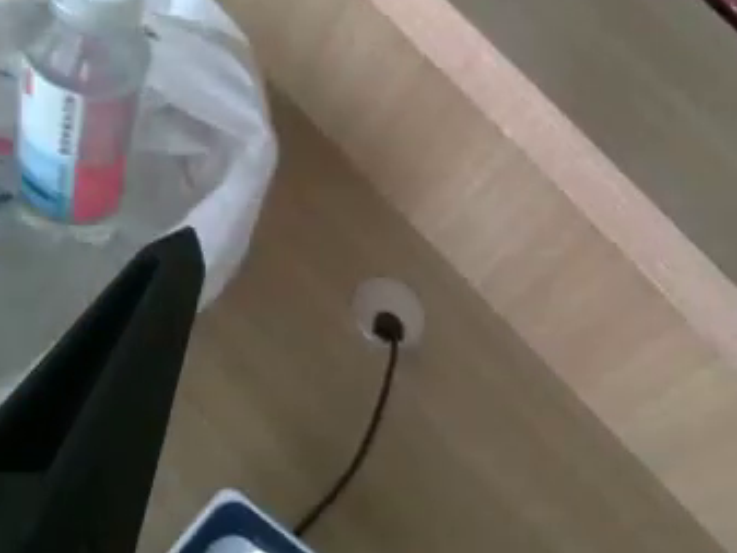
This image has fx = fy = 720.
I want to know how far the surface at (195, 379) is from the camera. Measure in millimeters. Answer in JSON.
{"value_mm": 438}

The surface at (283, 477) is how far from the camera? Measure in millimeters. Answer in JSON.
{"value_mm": 425}

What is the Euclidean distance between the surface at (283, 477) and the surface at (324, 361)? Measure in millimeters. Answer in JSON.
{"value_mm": 82}

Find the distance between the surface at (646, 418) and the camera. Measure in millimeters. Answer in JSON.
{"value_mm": 499}

